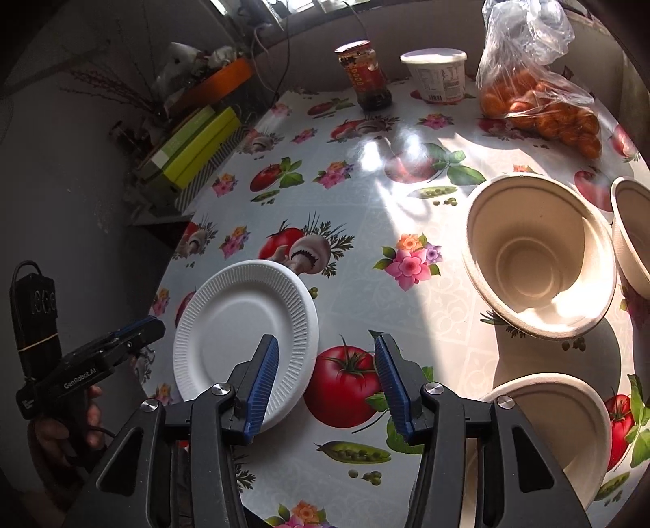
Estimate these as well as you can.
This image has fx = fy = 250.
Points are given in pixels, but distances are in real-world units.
How much distance lies between the spot at pixel (228, 310) and the spot at pixel (512, 382), point to point?
27.0 centimetres
From where this photo was taken, how far away is the spot at pixel (512, 382)?
9.9 centimetres
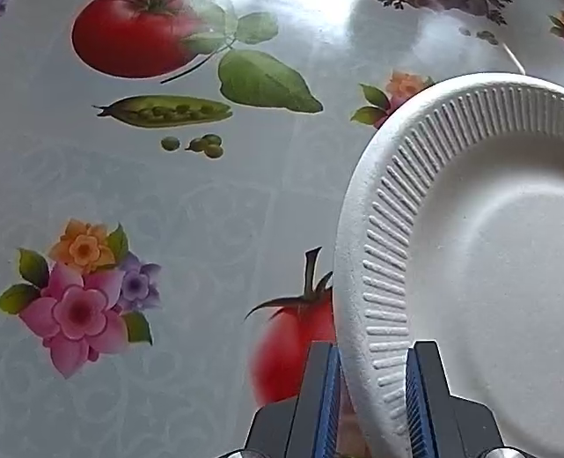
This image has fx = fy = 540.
How much distance lies between the spot at pixel (541, 25) and the spot at pixel (550, 49), point to point?
2.6 centimetres
From where this photo was taken, how far away is the spot at pixel (249, 330)?
19.0 centimetres
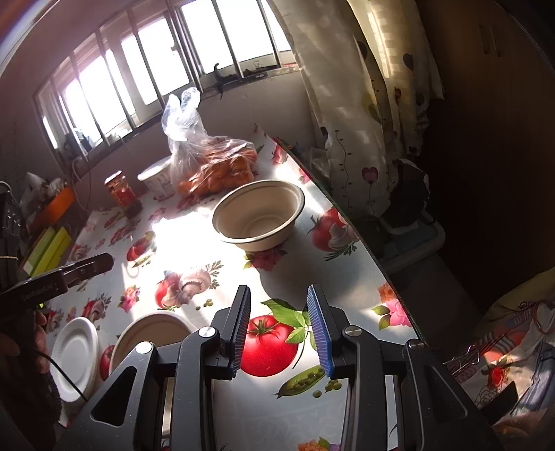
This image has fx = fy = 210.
How much distance lies between the spot at pixel (373, 85) and the spot at pixel (194, 84), point to point?
56.0 centimetres
From where this photo was taken, how far away is the spot at pixel (194, 84)?
55.0 centimetres
